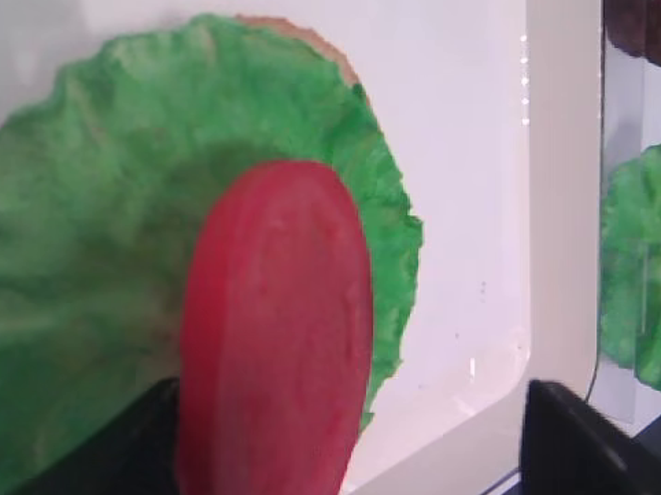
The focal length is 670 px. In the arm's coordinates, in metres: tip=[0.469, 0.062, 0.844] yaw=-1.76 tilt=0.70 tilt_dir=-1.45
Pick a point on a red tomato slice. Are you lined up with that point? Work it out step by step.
Red tomato slice: at (276, 365)
Going straight down, the gripper lands at: (323, 386)
Gap right in the picture ~ -0.014 m
Gap up in the picture ~ 0.010 m
Picture right, in the arm's axes = (cos(yaw), sin(yaw)) = (cos(-1.76), sin(-1.76)) = (-0.188, -0.982)
Picture up, in the arm's axes = (-sin(yaw), cos(yaw)) = (0.982, -0.188)
Move = gap right * picture right + gap up * picture up = -0.014 * (-0.188, -0.982) + 0.010 * (0.982, -0.188) = (0.012, 0.012) m
New position = tip + move = (0.469, 0.062) + (0.012, 0.012) = (0.481, 0.074) m
Distance to move = sqrt(0.012**2 + 0.012**2) = 0.017 m
Lined up (within 0.02 m)? 0.017 < 0.02, so yes
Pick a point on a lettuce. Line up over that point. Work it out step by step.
Lettuce: at (52, 309)
Going straight down, the gripper lands at: (323, 386)
Gap right in the picture ~ -0.039 m
Gap up in the picture ~ 0.016 m
Picture right, in the arm's axes = (cos(yaw), sin(yaw)) = (cos(-1.76), sin(-1.76)) = (-0.188, -0.982)
Picture up, in the arm's axes = (-sin(yaw), cos(yaw)) = (0.982, -0.188)
Move = gap right * picture right + gap up * picture up = -0.039 * (-0.188, -0.982) + 0.016 * (0.982, -0.188) = (0.023, 0.035) m
New position = tip + move = (0.469, 0.062) + (0.023, 0.035) = (0.492, 0.097) m
Distance to move = sqrt(0.023**2 + 0.035**2) = 0.042 m
Lined up already (within 0.02 m)? 0.042 >= 0.02, so no
